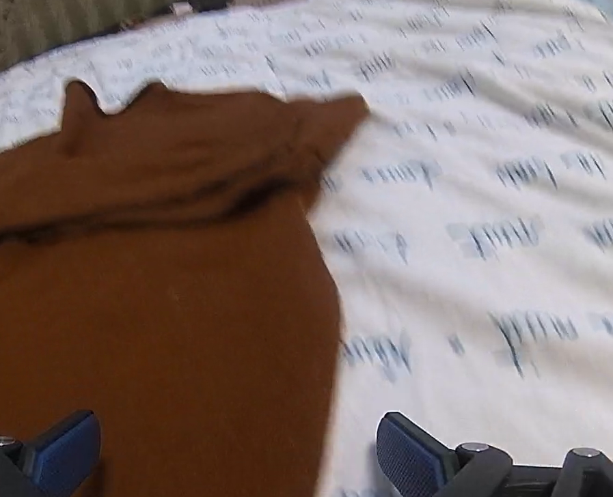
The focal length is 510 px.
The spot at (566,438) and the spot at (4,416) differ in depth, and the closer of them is the spot at (566,438).
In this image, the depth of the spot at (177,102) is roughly 17.8 in.
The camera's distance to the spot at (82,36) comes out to 46.9 in.
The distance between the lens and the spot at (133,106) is 18.6 in.
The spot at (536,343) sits 7.0 in from the camera.
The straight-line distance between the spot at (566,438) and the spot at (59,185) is 13.8 in.
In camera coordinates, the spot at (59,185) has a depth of 13.5 in.
